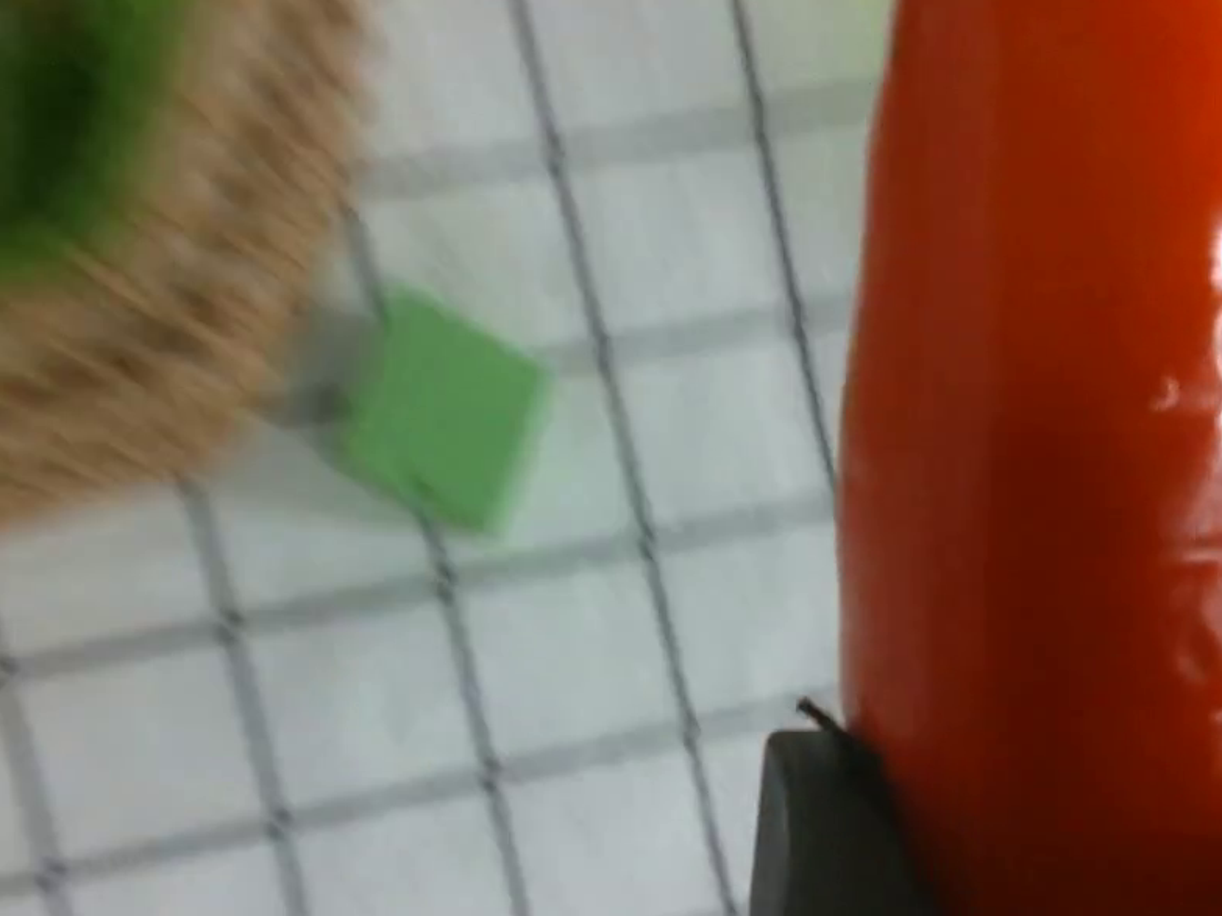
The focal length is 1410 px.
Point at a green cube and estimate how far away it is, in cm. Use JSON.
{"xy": [442, 412], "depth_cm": 27.4}
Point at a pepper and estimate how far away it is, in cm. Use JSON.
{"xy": [1071, 453], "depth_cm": 8.1}
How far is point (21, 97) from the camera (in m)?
0.29
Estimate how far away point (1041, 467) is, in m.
0.08
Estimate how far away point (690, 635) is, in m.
0.32
